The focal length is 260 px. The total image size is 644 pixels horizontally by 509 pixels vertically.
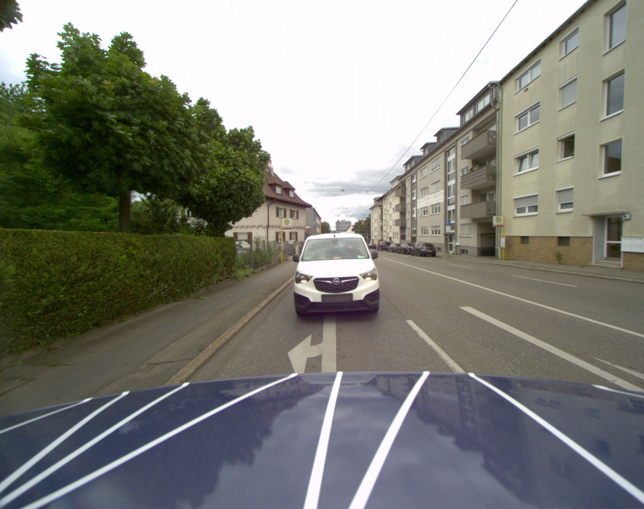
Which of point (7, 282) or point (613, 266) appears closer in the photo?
point (7, 282)

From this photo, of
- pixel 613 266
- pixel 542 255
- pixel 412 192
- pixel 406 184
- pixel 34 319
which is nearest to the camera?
pixel 34 319

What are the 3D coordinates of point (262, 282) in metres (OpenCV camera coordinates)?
(-2.37, 1.13, 10.80)

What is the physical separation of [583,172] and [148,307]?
745 inches

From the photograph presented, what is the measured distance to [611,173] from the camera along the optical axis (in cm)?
1177

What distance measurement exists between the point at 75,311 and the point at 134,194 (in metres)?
2.13

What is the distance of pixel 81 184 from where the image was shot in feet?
15.6

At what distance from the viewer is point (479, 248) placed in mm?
22023

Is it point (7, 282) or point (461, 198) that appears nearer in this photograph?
point (7, 282)

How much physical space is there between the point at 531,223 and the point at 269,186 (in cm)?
2519

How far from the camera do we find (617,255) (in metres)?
12.2

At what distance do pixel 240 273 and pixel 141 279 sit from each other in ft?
19.7

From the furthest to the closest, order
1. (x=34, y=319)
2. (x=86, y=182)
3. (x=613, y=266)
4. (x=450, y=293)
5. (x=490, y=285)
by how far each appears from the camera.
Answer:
(x=613, y=266), (x=490, y=285), (x=450, y=293), (x=86, y=182), (x=34, y=319)

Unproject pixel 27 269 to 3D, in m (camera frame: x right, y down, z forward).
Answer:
(-3.55, 0.18, 3.41)

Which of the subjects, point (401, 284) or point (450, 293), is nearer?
point (450, 293)

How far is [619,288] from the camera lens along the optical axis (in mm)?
7864

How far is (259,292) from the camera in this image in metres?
8.66

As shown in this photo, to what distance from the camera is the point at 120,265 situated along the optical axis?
4.74 m

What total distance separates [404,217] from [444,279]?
39895mm

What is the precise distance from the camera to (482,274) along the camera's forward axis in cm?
1173

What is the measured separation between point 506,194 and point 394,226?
35.3m

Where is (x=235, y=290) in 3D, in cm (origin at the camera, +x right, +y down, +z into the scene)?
(-290, 119, 903)

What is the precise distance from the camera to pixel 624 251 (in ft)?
33.8
